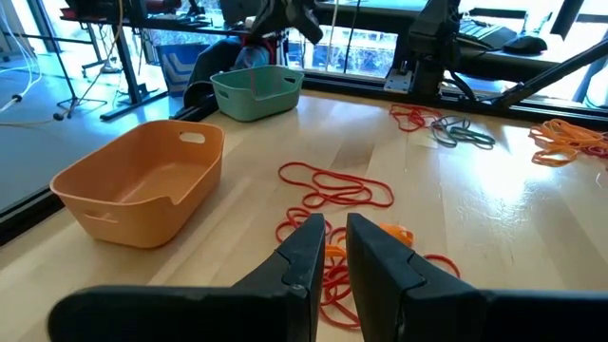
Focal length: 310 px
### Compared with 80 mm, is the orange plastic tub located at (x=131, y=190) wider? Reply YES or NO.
YES.

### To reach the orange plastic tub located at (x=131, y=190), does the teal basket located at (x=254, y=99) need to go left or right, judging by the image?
Left.

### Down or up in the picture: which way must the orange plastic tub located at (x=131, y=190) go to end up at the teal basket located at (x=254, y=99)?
Up.

